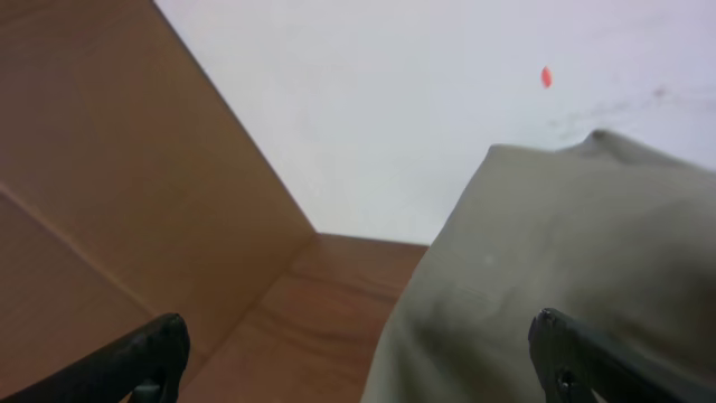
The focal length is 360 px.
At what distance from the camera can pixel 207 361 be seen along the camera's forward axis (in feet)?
1.396

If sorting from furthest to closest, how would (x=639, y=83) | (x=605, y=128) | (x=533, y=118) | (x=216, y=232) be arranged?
(x=216, y=232), (x=533, y=118), (x=605, y=128), (x=639, y=83)

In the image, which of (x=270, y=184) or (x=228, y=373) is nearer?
(x=228, y=373)

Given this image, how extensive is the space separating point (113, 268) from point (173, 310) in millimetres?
78

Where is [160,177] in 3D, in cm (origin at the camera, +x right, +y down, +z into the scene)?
(-21.3, -2.6, 38.4)

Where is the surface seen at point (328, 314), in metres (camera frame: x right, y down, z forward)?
(-0.036, 0.122, 0.397)

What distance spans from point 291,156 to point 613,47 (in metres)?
0.321

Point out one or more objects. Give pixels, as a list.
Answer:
- khaki cloth (559,258)

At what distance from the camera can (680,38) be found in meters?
0.165

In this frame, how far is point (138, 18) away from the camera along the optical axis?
1.172 ft

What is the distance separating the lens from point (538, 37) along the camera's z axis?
0.651ft

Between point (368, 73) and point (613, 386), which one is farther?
point (368, 73)

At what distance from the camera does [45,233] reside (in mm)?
327

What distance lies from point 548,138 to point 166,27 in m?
0.381

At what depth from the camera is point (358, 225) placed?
44.2 centimetres

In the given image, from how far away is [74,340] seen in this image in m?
0.347

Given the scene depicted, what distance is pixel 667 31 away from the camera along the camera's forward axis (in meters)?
0.166

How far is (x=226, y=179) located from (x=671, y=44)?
40.5cm
